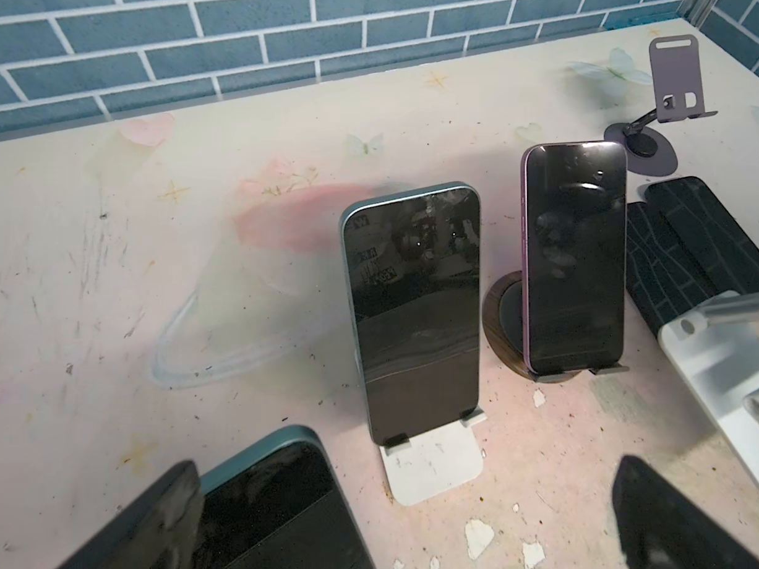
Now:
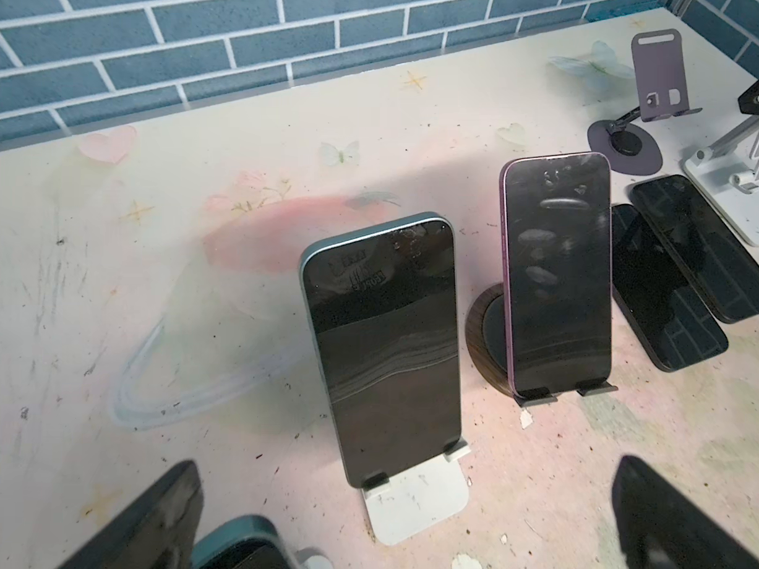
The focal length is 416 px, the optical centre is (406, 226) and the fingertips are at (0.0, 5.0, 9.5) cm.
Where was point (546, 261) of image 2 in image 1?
[563, 243]
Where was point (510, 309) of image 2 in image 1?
[528, 286]
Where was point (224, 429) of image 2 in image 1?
[252, 392]
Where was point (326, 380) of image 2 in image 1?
[359, 334]
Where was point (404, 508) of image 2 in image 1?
[421, 473]
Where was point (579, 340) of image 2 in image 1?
[593, 323]
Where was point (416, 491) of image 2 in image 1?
[433, 458]
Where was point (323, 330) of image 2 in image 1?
[358, 294]
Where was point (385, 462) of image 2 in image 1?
[406, 426]
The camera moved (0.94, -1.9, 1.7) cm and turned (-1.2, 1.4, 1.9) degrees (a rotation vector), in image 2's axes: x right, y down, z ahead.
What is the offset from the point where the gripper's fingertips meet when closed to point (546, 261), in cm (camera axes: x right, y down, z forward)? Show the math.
Same point in image 1: (563, 243)
Lens distortion: small
With the camera's turn undone = (563, 243) rotated by (1.2, -1.4, -1.9) degrees = (552, 229)
Disparity in y = 229 - 261 = -32 px
Pixels from centre = 229 - 226 = 3 px
Depth = (focal length * move down - pixels from centre * move ahead) / disparity = (416 * (-1.9) - 3 * 1.7) / (-32) = (-790.4 - 5.1) / (-32) = -795.5 / (-32) = 24.9 cm
Right of the camera = (x - centre x) * depth / focal length = (546 - 406) * 24.9 / 416 = 8.4 cm
Down from the camera = (y - centre y) * depth / focal length = (261 - 226) * 24.9 / 416 = 2.1 cm
Offset = (right, down, depth) - fingertips = (8.4, 2.1, 24.9) - (0.0, 5.0, 9.5) = (8.4, -2.9, 15.4) cm
Would closing now pinch that exact spot? no
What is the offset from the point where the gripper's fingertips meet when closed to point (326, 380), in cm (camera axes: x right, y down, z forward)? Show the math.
Same point in image 1: (359, 334)
Lens distortion: small
With the camera's turn undone = (359, 334) rotated by (1.2, -1.4, -1.9) degrees = (352, 327)
Disparity in y = 327 - 380 = -53 px
Pixels from centre = 327 - 226 = 101 px
Depth = (focal length * move down - pixels from centre * move ahead) / disparity = (416 * (-1.9) - 101 * 1.7) / (-53) = (-790.4 - 171.7) / (-53) = -962.1 / (-53) = 18.2 cm
Right of the camera ≈ -3.5 cm
Down from the camera ≈ 6.3 cm
Offset = (right, down, depth) - fingertips = (-3.5, 6.3, 18.2) - (0.0, 5.0, 9.5) = (-3.5, 1.3, 8.7) cm
Would closing now pinch that exact spot? no
